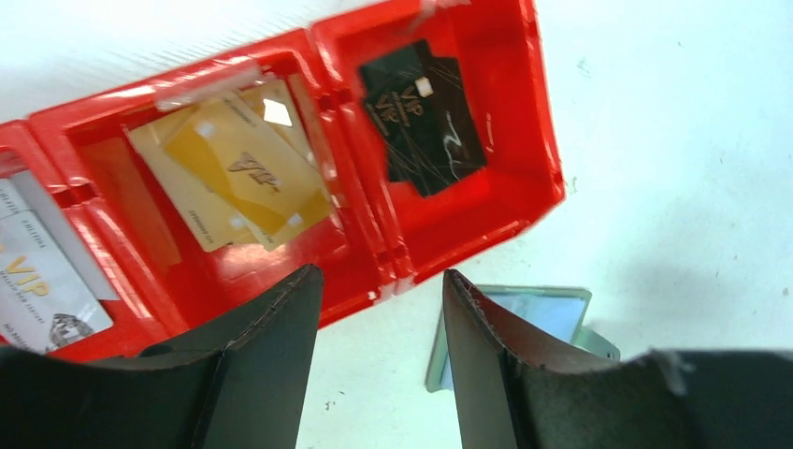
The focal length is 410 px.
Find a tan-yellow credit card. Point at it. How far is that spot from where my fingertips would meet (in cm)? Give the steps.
Where the fingertips would meet: at (380, 275), depth ≈ 14.9 cm
Tan-yellow credit card: at (229, 149), depth ≈ 25.0 cm
Ahead = object depth − fingertip depth = 25.0 − 14.9 = 10.1 cm
Right of the fingertips ≈ -9.7 cm
Down from the fingertips ≈ -6.7 cm
Straight-line distance = √(ahead² + right² + down²) = √(10.1² + (-9.7)² + (-6.7)²) = 15.5 cm
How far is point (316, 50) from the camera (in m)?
0.184
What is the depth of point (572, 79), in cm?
32.3
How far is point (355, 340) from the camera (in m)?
0.334
